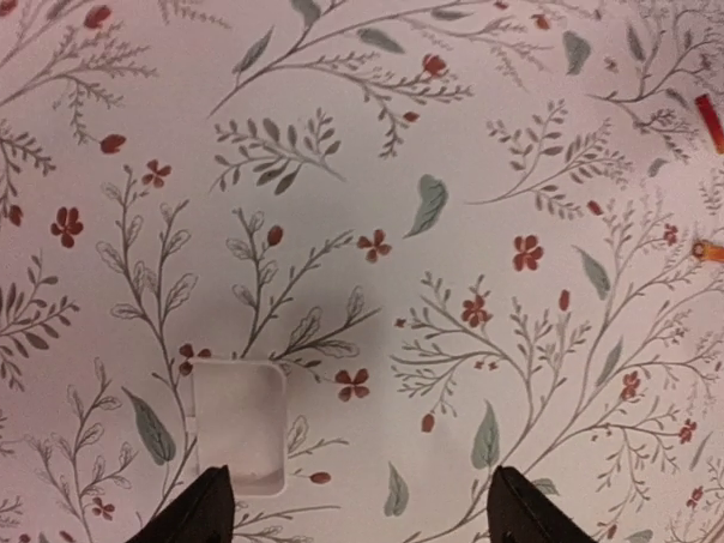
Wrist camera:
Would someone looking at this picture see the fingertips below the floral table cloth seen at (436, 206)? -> yes
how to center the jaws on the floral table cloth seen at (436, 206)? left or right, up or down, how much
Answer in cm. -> 3.1 centimeters right; 4.6 centimeters up
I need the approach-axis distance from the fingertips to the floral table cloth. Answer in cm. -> 9.9 centimeters
